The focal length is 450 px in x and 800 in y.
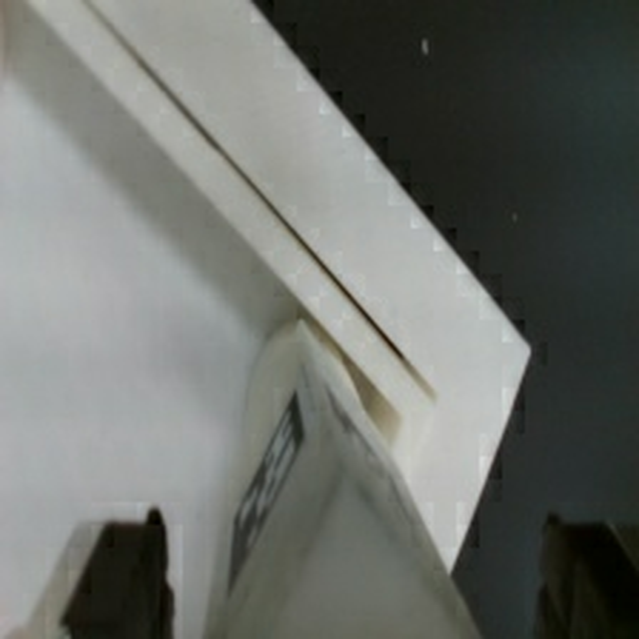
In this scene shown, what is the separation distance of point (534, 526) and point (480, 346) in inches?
2.53

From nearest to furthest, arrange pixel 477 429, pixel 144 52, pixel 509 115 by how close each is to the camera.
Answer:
pixel 144 52, pixel 477 429, pixel 509 115

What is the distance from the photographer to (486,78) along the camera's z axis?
0.474 feet

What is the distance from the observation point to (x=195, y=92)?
105mm

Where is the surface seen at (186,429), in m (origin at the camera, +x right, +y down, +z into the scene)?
(-0.042, 0.020, 0.137)

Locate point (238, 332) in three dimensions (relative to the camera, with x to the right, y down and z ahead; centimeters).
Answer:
(-2.6, 0.3, 13.7)

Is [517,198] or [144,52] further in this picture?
[517,198]

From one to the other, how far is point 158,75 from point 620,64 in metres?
0.146

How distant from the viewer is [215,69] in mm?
105

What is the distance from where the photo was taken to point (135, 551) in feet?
0.241

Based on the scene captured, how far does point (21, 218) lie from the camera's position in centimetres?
12.6

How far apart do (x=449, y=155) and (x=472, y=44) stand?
0.067 ft

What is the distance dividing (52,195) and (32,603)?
0.227 ft

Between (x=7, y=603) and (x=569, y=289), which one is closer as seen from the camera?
(x=7, y=603)

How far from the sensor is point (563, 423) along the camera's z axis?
16.0 centimetres

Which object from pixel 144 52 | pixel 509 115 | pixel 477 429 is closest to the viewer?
pixel 144 52

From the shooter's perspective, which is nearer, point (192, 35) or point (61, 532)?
point (192, 35)

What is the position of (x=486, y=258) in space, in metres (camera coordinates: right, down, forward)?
(0.054, -0.011, 0.150)

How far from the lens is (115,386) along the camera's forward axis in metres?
0.133

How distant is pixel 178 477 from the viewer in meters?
0.138

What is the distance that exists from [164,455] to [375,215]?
7.6 centimetres

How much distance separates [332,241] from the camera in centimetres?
11.3

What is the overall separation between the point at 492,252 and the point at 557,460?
50 millimetres
